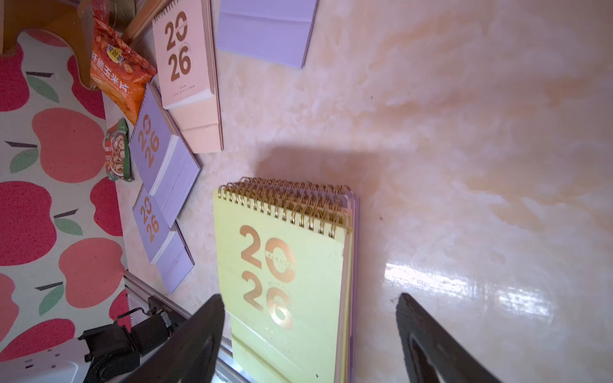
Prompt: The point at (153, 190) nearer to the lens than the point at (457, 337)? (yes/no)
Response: no

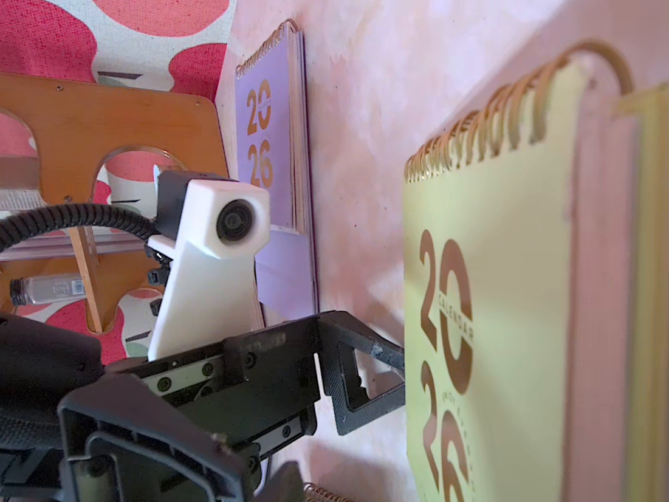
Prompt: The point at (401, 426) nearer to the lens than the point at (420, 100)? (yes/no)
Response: no

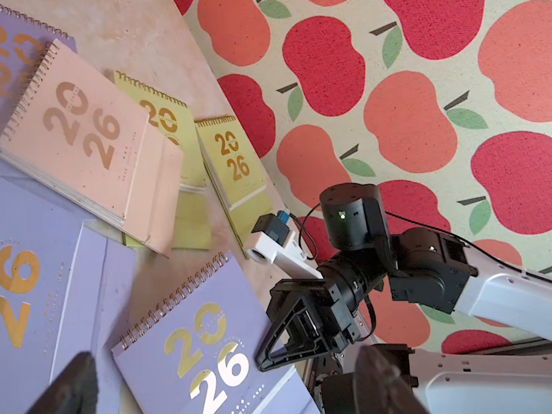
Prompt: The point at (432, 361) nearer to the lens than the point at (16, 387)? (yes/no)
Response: no

